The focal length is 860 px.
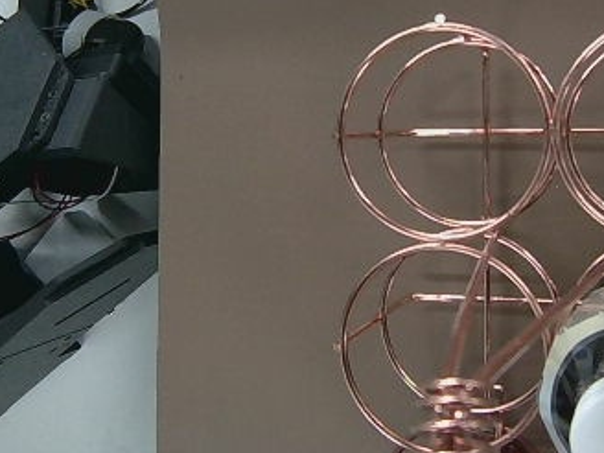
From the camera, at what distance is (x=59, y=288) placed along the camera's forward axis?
19.48 inches

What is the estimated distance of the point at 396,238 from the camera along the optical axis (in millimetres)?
470

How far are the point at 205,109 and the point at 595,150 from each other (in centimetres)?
22.1

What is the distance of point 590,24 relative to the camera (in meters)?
0.424

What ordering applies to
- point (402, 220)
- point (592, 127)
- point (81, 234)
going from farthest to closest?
1. point (81, 234)
2. point (402, 220)
3. point (592, 127)

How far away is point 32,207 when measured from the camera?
2.105 ft

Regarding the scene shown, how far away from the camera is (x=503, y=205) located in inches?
17.65

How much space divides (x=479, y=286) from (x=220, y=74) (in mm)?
190

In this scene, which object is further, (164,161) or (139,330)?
(139,330)

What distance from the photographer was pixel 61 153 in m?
0.493

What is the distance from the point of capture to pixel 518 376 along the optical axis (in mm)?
453

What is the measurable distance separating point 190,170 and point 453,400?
24.7 centimetres

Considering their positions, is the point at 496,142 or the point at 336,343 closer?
the point at 496,142

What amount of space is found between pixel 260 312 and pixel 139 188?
6.07 inches

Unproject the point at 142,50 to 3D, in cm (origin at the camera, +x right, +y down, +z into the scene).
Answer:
(-11.0, -12.3, 60.0)

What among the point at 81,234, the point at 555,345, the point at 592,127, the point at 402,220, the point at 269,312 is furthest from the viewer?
the point at 81,234

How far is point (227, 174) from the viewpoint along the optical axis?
1.637 feet

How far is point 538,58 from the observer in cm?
43.4

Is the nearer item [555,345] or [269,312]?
[555,345]

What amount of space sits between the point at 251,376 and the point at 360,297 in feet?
0.267

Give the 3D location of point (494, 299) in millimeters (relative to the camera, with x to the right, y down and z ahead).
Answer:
(102, 39, 453)

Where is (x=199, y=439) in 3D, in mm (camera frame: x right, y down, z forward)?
(-59, 124, 521)

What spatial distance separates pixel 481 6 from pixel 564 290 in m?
0.156
